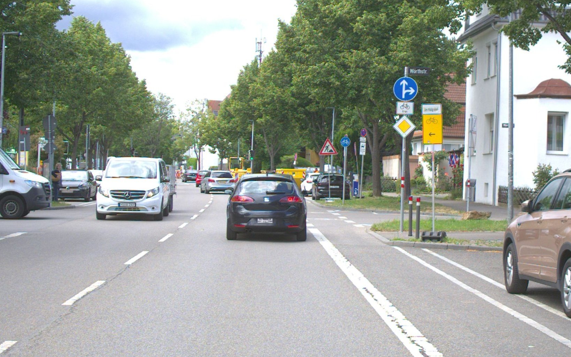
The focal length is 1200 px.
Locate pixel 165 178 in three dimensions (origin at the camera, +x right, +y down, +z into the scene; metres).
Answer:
(-3.61, 0.01, 35.99)

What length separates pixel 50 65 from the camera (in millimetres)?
43079

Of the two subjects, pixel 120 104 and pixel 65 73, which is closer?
pixel 65 73

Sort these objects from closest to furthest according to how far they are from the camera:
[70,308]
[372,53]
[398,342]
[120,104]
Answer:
1. [398,342]
2. [70,308]
3. [372,53]
4. [120,104]

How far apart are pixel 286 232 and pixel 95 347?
1472 cm

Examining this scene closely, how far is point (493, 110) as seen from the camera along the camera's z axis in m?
52.2

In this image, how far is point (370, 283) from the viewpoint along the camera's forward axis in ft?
53.5

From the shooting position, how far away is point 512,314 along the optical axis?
13.0 meters

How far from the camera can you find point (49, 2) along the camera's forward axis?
42.4 metres

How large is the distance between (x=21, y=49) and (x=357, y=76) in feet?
41.7

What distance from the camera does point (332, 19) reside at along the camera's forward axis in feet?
163

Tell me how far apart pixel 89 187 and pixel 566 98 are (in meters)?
21.1

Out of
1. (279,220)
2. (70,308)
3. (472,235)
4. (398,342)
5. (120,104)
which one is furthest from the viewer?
(120,104)

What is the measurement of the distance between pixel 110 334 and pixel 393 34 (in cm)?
3875

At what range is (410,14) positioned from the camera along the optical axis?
4848 cm

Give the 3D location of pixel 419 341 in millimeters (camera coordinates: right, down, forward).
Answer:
(1194, 1451, 10687)

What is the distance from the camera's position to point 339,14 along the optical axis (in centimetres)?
4825

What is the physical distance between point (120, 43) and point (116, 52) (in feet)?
2.12

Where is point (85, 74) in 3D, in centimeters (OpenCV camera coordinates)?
(-719, -370, 4303)

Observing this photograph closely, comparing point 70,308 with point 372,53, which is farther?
point 372,53

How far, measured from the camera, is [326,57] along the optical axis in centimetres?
4855

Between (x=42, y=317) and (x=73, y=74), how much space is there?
104ft

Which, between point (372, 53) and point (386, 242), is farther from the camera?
point (372, 53)
